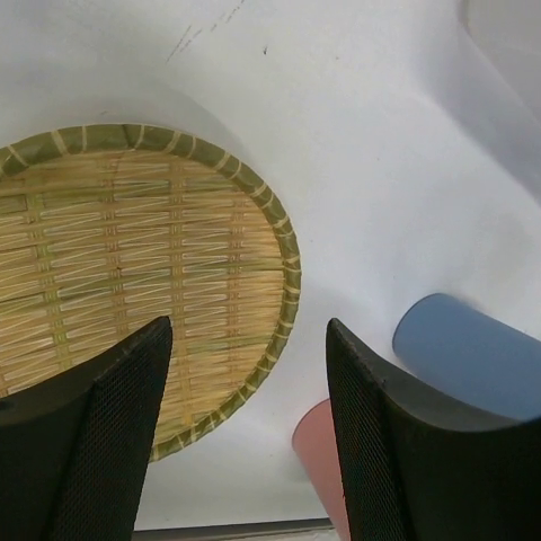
From the end effector fingertips to the woven plate located at 81,233 it is 7.7 cm.
